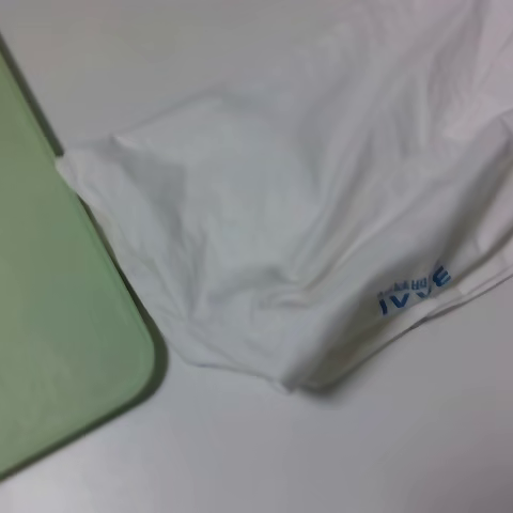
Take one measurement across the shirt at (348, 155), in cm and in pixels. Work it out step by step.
True size ≈ 23.2 cm
Endpoints: (291, 50), (435, 317)
Apparent size = √((435 − 291)² + (317 − 50)²) = 303 px
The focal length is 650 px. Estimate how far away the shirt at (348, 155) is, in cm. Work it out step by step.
Distance from the camera = focal length × true size / apparent size = 650 × 23.2 / 303 = 49.8 cm
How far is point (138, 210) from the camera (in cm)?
48.6
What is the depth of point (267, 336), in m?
0.392
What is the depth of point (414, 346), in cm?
43.3
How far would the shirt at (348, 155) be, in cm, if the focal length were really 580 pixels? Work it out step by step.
Distance from the camera = focal length × true size / apparent size = 580 × 23.2 / 303 = 44.4 cm
